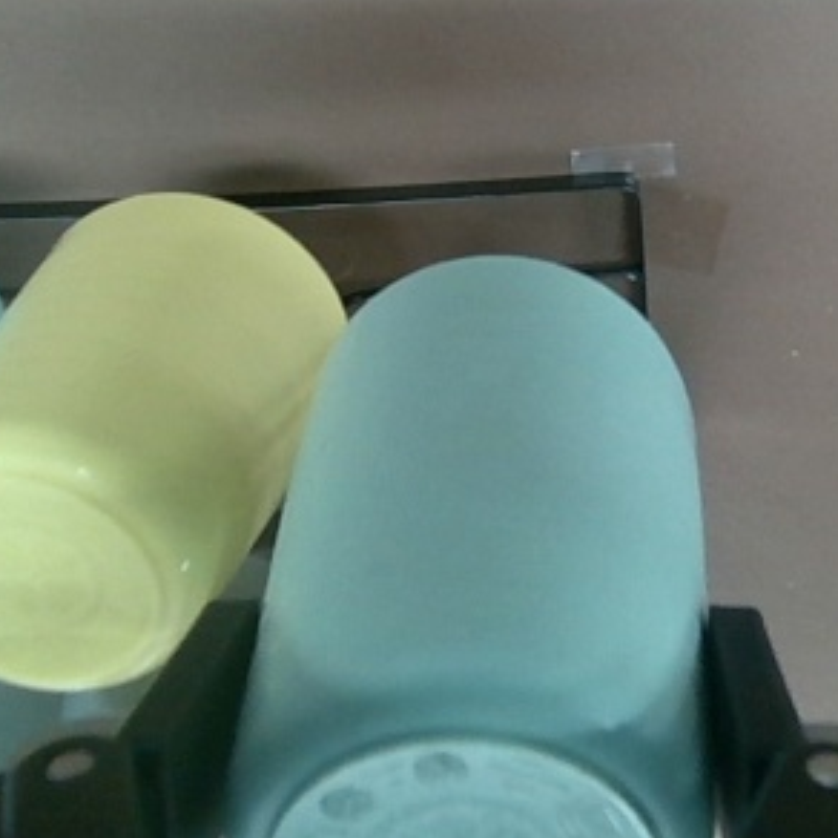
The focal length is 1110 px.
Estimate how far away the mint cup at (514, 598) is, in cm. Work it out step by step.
Real size ≈ 5.6 cm
Endpoints: (265, 598), (704, 598)
Size in pixels = 704 - 265 = 439 px
Depth = focal length · real size / size in pixels = 1110 · 5.6 / 439 = 14.2 cm
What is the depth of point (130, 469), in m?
0.184
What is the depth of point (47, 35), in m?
0.319
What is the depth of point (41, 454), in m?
0.180
